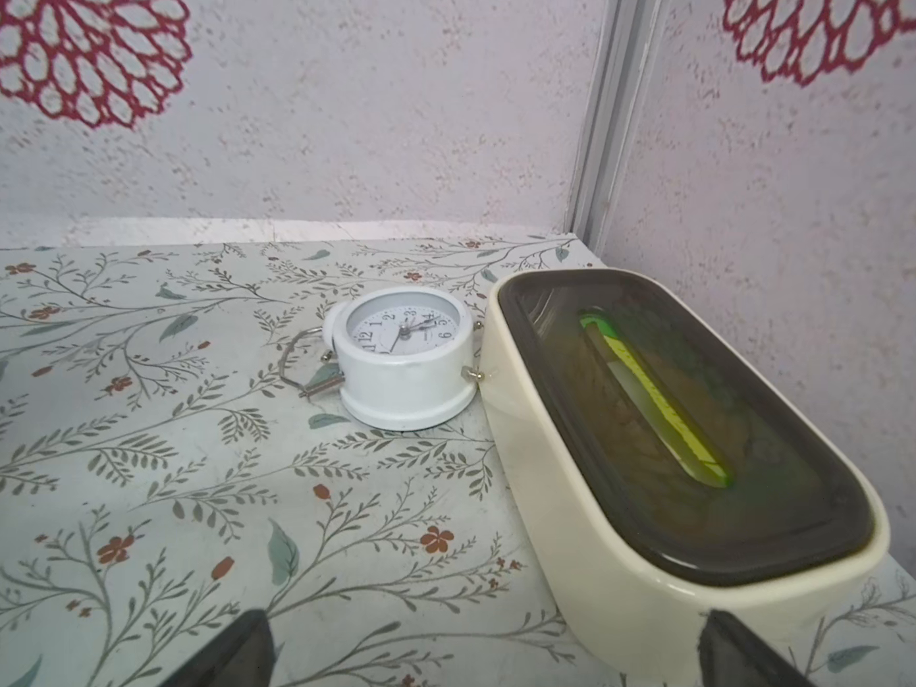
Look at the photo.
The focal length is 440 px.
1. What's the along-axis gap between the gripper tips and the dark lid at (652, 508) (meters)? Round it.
approximately 0.06 m
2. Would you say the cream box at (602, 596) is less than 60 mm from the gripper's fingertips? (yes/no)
no
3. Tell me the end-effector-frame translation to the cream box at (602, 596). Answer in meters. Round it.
right 0.04 m, down 0.04 m, forward 0.05 m
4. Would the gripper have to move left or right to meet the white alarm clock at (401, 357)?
left
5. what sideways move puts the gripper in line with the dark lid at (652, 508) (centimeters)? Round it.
right 6 cm
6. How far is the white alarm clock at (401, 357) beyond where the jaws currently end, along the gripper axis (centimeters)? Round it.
approximately 15 cm
